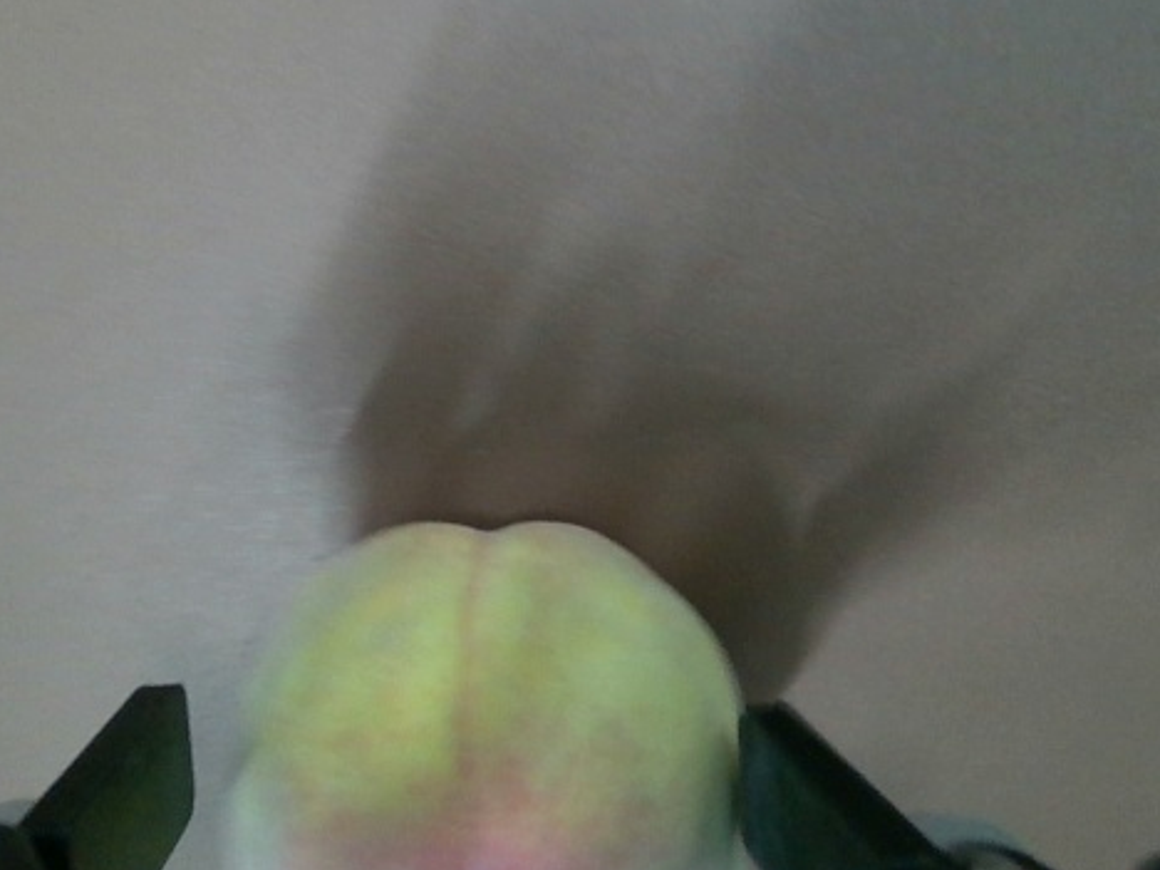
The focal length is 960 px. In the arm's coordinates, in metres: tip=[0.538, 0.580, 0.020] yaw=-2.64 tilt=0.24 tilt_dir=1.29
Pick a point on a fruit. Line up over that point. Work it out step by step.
Fruit: at (494, 715)
Where the gripper would land: (473, 697)
Error right in the image ≈ 0.010 m
Error up in the image ≈ 0.021 m
Image right, in the arm's axes = (cos(yaw), sin(yaw)) = (cos(-2.64), sin(-2.64)) = (-0.877, -0.481)
Image up, in the arm's axes = (-sin(yaw), cos(yaw)) = (0.481, -0.877)
Move = error right × image right + error up × image up = 0.010 × (-0.877, -0.481) + 0.021 × (0.481, -0.877) = (0.001, -0.023) m
New position = tip + move = (0.538, 0.580) + (0.001, -0.023) = (0.539, 0.557) m
Length of the move = √(0.001² + (-0.023)²) = 0.023 m
Lined up before moving (within 0.02 m)? 0.023 ≥ 0.02, so no
